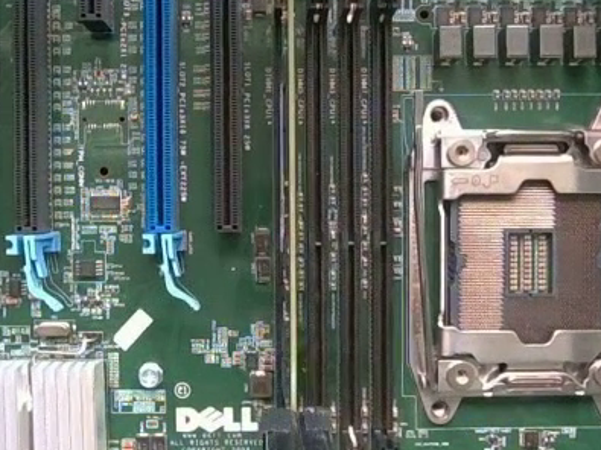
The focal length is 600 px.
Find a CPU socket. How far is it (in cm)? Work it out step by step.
Position in the image: (527, 233)
Edges: (527, 131), (532, 395)
Span in the image = √((532 - 527)² + (395 - 131)²) = 264 px
Actual span ≈ 8.3 cm
Distance = focal length · actual span / span in the image = 600 · 8.3 / 264 = 18.9 cm
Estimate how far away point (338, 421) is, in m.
0.188
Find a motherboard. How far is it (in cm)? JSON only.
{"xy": [279, 122], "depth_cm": 18.7}
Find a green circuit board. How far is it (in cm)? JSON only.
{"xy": [550, 449], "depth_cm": 19.2}
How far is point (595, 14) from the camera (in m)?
0.189
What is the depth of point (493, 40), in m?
0.184
